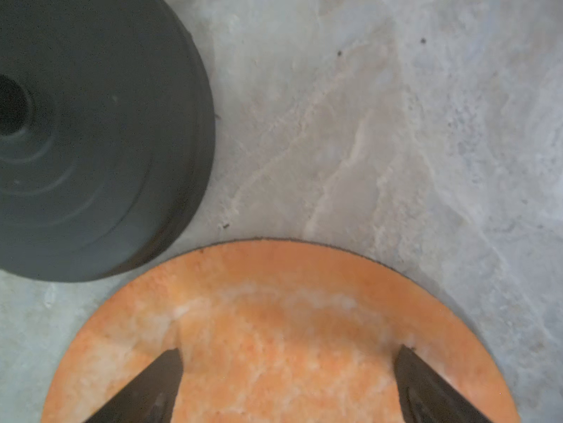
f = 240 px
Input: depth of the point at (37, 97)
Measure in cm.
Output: About 7.9 cm.
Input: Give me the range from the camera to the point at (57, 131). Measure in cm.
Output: Roughly 8.2 cm.
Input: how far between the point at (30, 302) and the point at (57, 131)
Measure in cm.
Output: Just about 7.0 cm.
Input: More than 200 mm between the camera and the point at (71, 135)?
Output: Nope.
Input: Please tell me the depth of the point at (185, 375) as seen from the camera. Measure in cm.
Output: 9.5 cm, roughly.
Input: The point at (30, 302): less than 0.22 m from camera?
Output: Yep.
